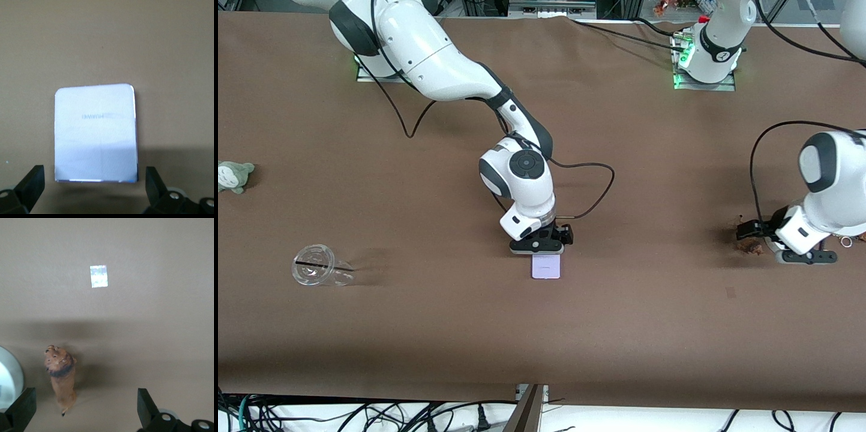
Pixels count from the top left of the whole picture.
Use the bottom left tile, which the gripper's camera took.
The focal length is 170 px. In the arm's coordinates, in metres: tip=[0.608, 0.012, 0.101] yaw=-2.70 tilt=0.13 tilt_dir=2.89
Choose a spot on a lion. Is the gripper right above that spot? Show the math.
Lion: at (61, 381)
Going straight down, the gripper lands at: (84, 356)
Gap right in the picture ≈ -0.030 m
Gap up in the picture ≈ -0.009 m
Picture right, in the arm's axes = (cos(yaw), sin(yaw)) = (cos(-2.70), sin(-2.70)) = (-0.904, -0.427)
Picture up, in the arm's axes = (-sin(yaw), cos(yaw)) = (0.427, -0.904)
Move = gap right × picture right + gap up × picture up = -0.030 × (-0.904, -0.427) + (-0.009) × (0.427, -0.904) = (0.023, 0.021) m
Goal = tip + move = (0.608, 0.012) + (0.023, 0.021) = (0.631, 0.033) m
Distance to move = √(0.023² + 0.021²) = 0.031 m
Lined up (within 0.02 m)? 0.031 ≥ 0.02, so no
